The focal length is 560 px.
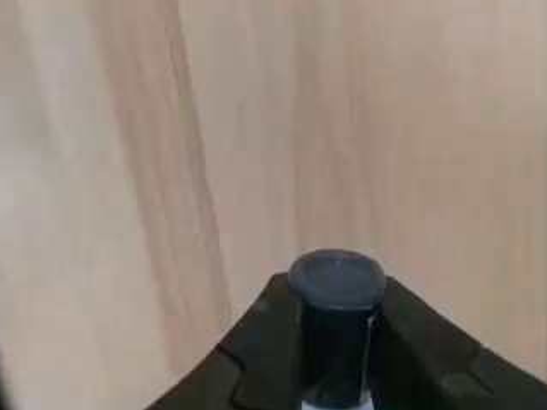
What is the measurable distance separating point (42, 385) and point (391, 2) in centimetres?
16.5

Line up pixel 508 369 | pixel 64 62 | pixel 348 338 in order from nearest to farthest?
pixel 508 369 → pixel 348 338 → pixel 64 62

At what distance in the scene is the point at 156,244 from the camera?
165 millimetres

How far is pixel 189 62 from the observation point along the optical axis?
14.6cm

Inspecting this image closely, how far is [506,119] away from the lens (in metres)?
0.135

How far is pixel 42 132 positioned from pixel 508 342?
5.73 inches

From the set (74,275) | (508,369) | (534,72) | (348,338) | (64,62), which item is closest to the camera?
(508,369)

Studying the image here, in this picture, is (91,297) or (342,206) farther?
(91,297)

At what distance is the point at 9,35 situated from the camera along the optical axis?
0.152 metres

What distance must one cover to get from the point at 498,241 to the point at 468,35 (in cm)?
5.4

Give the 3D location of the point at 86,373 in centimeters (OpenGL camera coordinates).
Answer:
(-6.2, -5.6, -18.5)

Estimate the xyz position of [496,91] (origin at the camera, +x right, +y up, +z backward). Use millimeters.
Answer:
(55, 28, -134)

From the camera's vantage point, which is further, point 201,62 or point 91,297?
point 91,297

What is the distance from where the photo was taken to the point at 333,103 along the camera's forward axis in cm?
14.2

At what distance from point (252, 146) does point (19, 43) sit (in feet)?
0.230

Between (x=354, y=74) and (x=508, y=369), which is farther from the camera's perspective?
(x=354, y=74)

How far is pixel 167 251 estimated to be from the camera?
165 mm

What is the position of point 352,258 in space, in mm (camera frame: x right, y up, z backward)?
(14, -9, -97)

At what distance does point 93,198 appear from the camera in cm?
16.4

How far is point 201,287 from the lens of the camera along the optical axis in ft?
0.546

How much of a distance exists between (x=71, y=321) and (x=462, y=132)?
0.435 ft

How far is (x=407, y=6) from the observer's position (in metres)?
0.131
